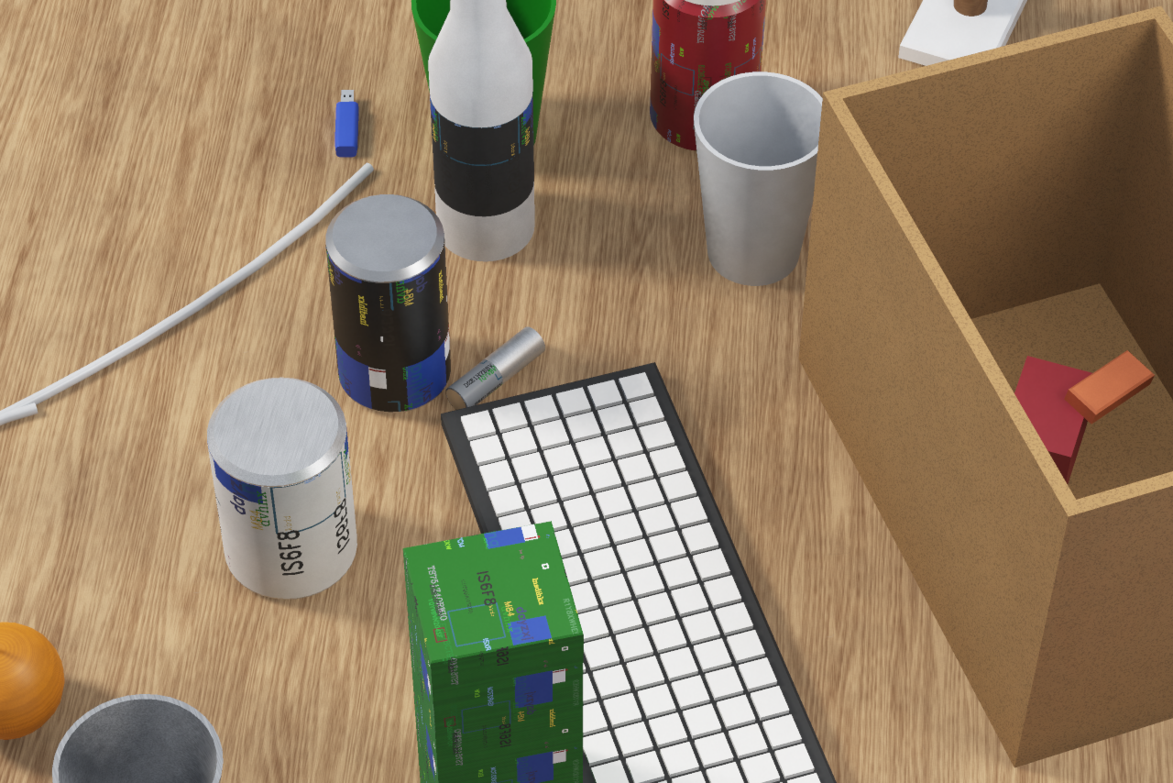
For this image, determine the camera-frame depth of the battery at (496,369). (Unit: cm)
Close to 171 cm.
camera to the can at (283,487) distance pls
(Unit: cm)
I'd estimate 154 cm.
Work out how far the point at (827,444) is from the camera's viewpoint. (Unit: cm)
170 cm, roughly.
